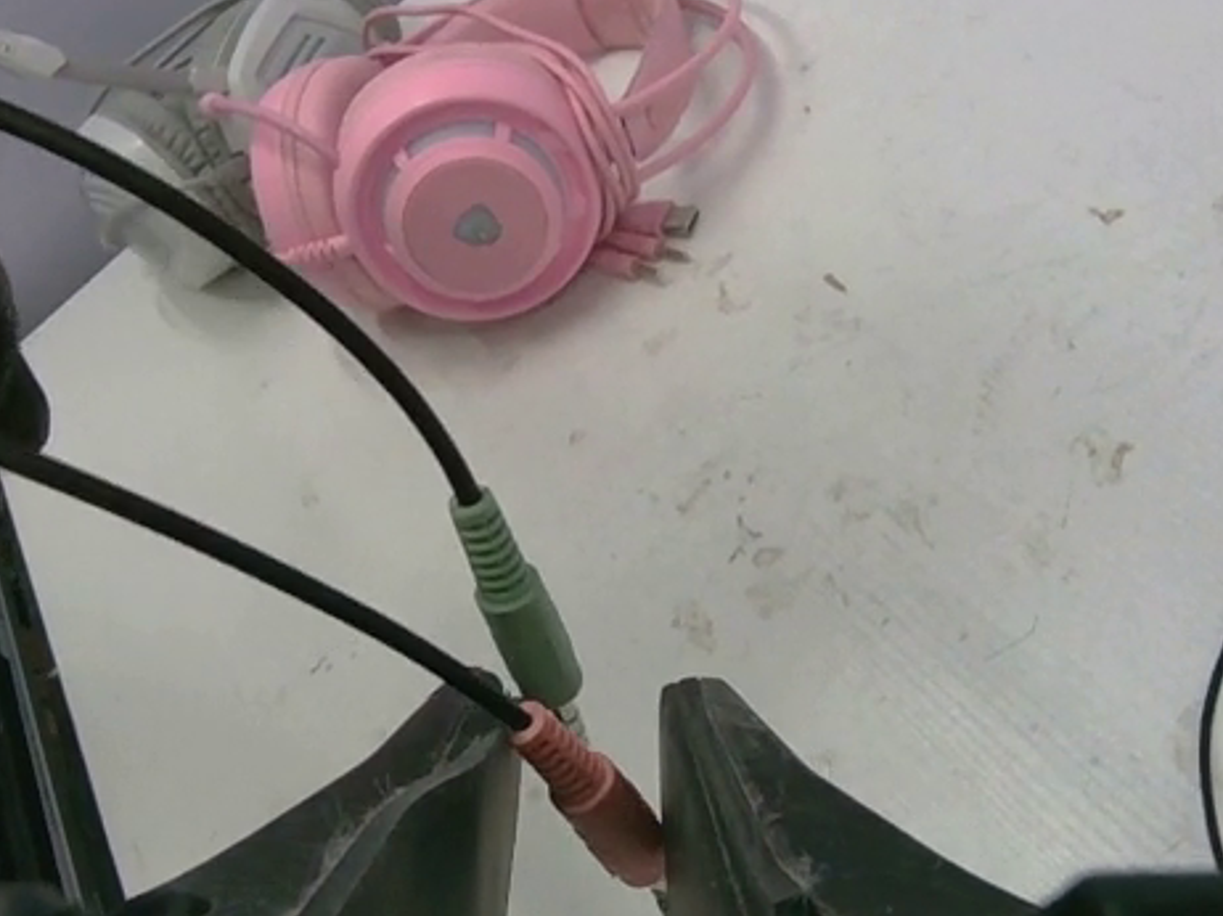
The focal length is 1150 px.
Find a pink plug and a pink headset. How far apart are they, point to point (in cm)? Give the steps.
Pink plug: at (591, 792), depth ~ 13.3 cm
Pink headset: at (451, 157), depth ~ 40.8 cm
Difference across the image ~ 17.8 cm
Depth difference = 40.8 - 13.3 = 27.5 cm
Distance = sqrt(difference across the image**2 + depth difference**2) = sqrt(17.8**2 + 27.5**2) = 32.8 cm
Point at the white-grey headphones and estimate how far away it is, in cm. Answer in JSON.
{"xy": [279, 25], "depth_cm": 51.3}
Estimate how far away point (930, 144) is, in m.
0.429
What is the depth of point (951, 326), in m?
0.385
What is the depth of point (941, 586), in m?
0.342
